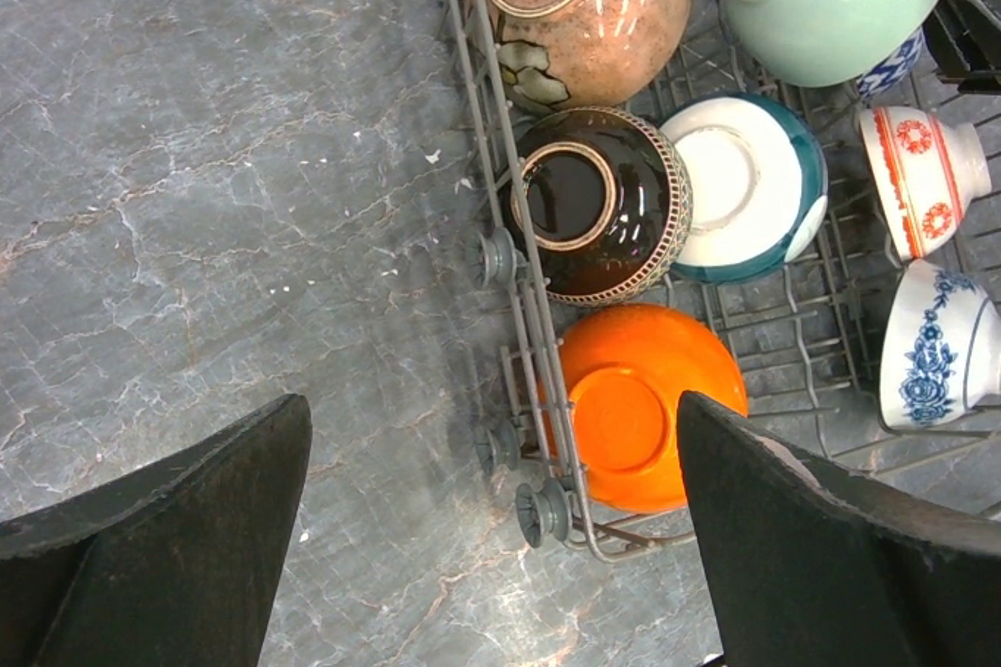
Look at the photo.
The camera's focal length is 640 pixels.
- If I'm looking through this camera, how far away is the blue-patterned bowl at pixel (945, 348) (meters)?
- approx. 0.385 meters
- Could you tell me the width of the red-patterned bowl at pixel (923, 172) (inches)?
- approx. 3.0 inches
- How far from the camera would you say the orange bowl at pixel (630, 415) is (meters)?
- approx. 0.306 meters
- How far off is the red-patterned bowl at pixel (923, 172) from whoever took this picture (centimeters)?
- approx. 39.5 centimeters
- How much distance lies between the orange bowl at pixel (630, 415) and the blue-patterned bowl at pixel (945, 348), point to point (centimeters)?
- approx. 22.7 centimeters
